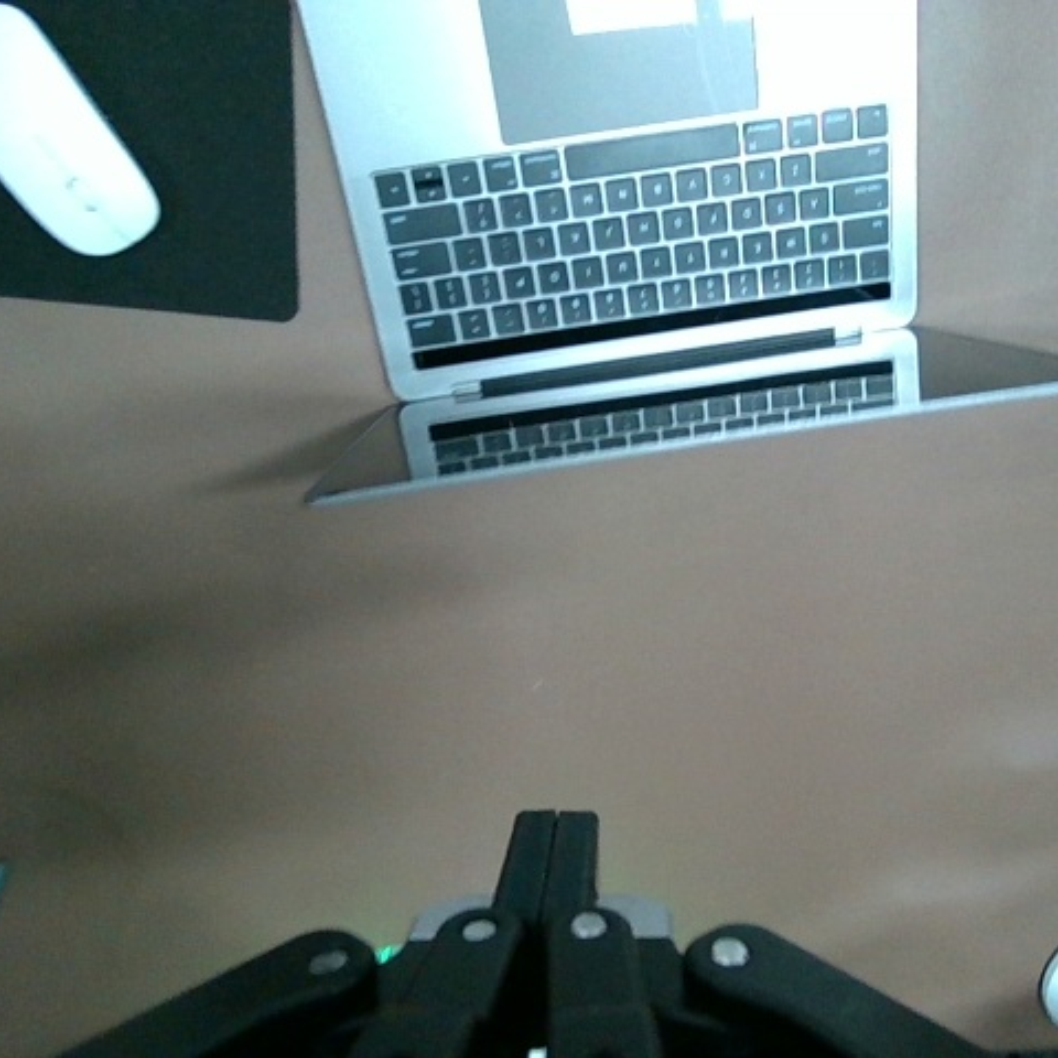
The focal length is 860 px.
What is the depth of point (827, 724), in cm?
59.9
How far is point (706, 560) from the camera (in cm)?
54.2
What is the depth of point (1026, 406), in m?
0.52
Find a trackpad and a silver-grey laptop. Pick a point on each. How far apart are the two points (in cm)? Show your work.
Trackpad: pixel (596, 71), depth: about 42.7 cm
Silver-grey laptop: pixel (616, 199), depth: about 45.1 cm
Difference in the image plane: about 5.6 cm
Depth difference = 45.1 - 42.7 = 2.4 cm
Distance = sqrt(difference in the image plane^2 + depth difference^2) = sqrt(5.6^2 + 2.4^2) = 6.1 cm
